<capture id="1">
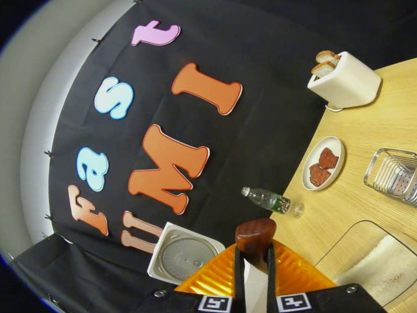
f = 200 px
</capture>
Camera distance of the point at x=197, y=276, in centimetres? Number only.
9.1
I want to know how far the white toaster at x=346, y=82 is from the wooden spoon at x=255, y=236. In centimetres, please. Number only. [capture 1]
49.5
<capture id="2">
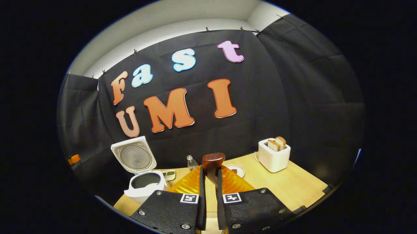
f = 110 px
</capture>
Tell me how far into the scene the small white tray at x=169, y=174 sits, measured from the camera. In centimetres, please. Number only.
66.2
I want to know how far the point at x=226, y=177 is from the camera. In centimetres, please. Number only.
10.1
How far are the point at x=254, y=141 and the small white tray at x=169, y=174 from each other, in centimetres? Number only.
74.0
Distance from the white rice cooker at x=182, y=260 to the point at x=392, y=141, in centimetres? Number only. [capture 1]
69.1
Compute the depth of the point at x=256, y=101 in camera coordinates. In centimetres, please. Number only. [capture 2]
72.5
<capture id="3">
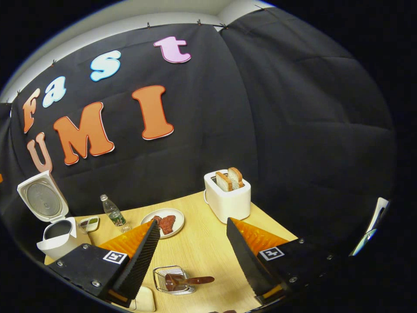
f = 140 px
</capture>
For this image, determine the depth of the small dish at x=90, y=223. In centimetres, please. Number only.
47.3
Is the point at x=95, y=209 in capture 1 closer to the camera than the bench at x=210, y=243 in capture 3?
no
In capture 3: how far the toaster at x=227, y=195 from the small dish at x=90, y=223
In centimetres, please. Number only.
76.1
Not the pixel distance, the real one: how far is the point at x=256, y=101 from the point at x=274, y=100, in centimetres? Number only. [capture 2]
17.2
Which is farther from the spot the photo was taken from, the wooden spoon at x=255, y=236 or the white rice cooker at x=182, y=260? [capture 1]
white rice cooker
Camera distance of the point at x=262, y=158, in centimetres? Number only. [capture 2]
54.3
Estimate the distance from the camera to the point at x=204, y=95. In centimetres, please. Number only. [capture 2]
72.1
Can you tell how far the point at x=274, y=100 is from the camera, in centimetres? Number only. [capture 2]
71.6
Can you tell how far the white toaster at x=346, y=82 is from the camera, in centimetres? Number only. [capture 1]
36.6
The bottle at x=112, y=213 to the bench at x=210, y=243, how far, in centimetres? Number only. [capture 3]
39.6
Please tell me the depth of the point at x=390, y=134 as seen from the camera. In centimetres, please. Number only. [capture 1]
28.4
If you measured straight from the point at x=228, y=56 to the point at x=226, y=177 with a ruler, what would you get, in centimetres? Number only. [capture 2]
87.3
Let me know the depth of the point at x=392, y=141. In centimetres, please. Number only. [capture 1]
27.2
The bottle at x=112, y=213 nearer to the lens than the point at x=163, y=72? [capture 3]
yes
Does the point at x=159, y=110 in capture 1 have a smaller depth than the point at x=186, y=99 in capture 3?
no
